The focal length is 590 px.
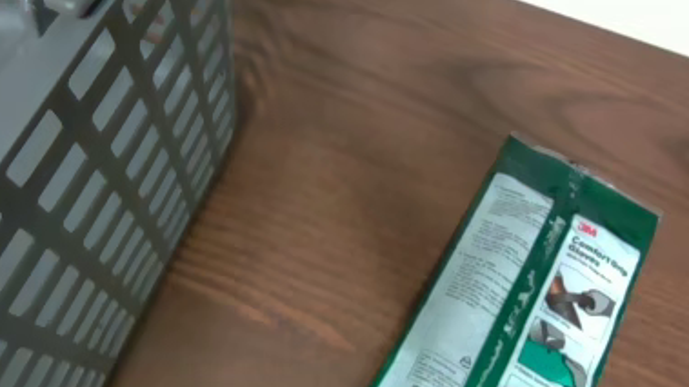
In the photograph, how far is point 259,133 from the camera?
481 millimetres

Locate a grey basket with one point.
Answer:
[9,171]

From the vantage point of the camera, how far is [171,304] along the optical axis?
42.4cm

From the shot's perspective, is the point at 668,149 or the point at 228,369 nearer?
the point at 228,369

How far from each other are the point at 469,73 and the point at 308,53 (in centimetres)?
13.9

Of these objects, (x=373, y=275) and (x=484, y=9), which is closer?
(x=373, y=275)

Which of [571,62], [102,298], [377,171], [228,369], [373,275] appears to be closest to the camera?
[102,298]

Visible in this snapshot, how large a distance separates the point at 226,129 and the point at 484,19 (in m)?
0.27

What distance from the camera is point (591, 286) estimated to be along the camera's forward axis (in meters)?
0.42

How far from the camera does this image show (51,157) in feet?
0.71

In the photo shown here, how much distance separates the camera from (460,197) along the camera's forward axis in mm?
460

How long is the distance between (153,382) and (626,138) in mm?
413

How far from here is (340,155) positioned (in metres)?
0.47

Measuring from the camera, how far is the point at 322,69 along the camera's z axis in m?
0.51

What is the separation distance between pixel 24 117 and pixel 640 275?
0.42 meters

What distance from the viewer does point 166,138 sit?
309 millimetres

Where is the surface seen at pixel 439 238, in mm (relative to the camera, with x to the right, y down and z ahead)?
(73, 35, 445)

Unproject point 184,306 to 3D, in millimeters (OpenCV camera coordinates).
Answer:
(-110, 79, 424)
